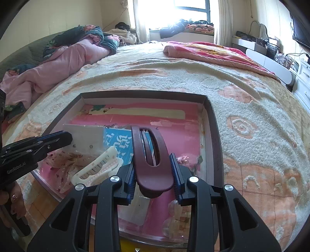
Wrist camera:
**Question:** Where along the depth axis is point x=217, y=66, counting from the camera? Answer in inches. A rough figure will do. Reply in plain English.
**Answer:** In camera coordinates, point x=217, y=66 has a depth of 17 inches.

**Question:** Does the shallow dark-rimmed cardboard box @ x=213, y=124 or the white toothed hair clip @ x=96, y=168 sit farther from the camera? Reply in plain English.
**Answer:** Out of the shallow dark-rimmed cardboard box @ x=213, y=124 and the white toothed hair clip @ x=96, y=168, the one further from the camera is the shallow dark-rimmed cardboard box.

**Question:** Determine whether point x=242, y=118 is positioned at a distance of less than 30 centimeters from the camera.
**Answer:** Yes.

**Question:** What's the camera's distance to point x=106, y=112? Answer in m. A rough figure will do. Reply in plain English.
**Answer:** The range from the camera to point x=106, y=112 is 0.25 meters.

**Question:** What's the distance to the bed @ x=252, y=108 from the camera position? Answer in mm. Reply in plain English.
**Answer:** The estimated depth of the bed @ x=252, y=108 from the camera is 211 millimeters.

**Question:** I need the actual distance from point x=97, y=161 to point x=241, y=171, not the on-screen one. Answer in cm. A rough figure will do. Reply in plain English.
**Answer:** The distance of point x=97, y=161 from point x=241, y=171 is about 19 centimeters.

